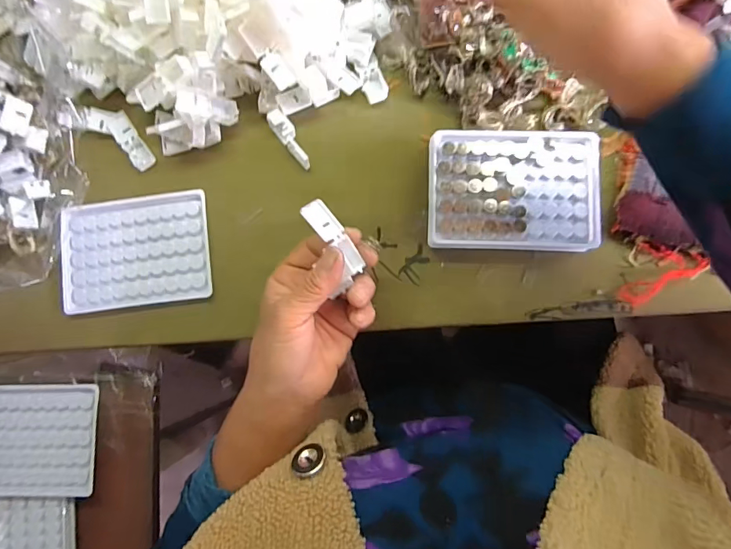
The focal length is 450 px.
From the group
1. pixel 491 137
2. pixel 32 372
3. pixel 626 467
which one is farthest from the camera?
pixel 32 372

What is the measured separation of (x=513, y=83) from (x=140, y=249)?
0.350 metres

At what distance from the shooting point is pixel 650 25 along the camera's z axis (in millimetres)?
206

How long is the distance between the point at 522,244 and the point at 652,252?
10.9cm

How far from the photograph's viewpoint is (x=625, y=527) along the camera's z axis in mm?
249

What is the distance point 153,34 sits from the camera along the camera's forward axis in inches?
13.73

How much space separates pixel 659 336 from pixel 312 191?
107.9cm

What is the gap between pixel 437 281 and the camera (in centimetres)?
37.6

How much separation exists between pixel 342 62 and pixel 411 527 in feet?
1.180

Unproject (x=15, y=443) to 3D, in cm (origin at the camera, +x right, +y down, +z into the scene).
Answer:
(-31.5, 15.1, 38.5)

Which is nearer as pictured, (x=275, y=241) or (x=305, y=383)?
(x=305, y=383)

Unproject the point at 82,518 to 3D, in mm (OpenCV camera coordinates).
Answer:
(-259, 222, 394)

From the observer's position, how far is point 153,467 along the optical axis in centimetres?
40.8

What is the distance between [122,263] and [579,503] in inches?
14.81

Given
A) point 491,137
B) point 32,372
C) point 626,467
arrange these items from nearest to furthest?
point 626,467
point 491,137
point 32,372

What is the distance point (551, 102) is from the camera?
0.393 metres

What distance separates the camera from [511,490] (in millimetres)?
283

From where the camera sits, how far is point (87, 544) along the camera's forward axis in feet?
1.293

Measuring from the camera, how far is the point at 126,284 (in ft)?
1.227

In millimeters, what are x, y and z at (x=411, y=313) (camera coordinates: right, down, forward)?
(37, 32, 371)

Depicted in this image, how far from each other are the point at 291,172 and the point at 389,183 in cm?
8.7

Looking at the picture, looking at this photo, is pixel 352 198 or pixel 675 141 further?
pixel 352 198
